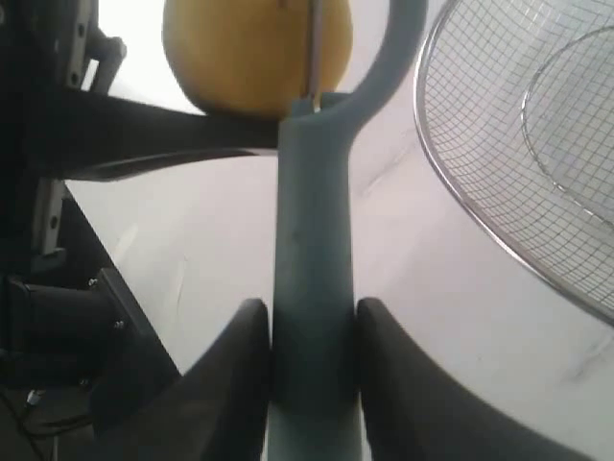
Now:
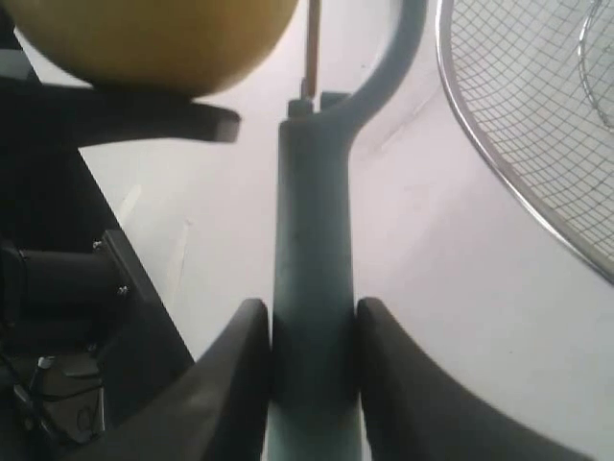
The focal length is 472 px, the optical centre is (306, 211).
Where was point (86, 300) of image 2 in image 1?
[85, 333]
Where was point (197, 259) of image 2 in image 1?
[194, 293]
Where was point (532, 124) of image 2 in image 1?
[489, 171]
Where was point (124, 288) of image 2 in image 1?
[120, 322]
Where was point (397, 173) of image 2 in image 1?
[380, 211]
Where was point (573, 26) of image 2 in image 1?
[516, 98]
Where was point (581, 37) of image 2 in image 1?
[523, 106]
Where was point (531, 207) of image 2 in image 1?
[491, 230]
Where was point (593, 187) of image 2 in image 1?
[536, 220]
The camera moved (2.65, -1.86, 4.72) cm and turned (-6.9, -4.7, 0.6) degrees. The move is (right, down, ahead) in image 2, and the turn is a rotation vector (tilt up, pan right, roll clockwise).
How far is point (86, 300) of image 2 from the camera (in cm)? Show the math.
In image 1: (85, 333)
Lens distortion: small
With the camera's turn undone = (85, 333) rotated by (6.9, 4.7, -0.6) degrees = (136, 273)
Shift in x = 136 - 86 = 50 px
Pixels from centre = 136 - 306 = -170 px
Depth = (focal length * move right - pixels from centre * move ahead) / shift = (472 * 2.65 - (-170) * 4.72) / 50 = (1250.8 - (-802.4)) / 50 = 2053.2 / 50 = 41.1 cm
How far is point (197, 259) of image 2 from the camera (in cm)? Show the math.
In image 1: (194, 293)
Lens distortion: small
With the camera's turn undone = (194, 293) rotated by (6.9, 4.7, -0.6) degrees = (236, 235)
Shift in x = 236 - 197 = 39 px
Pixels from centre = 236 - 306 = -70 px
Depth = (focal length * move right - pixels from centre * move ahead) / shift = (472 * 2.65 - (-70) * 4.72) / 39 = (1250.8 - (-330.4)) / 39 = 1581.2 / 39 = 40.5 cm
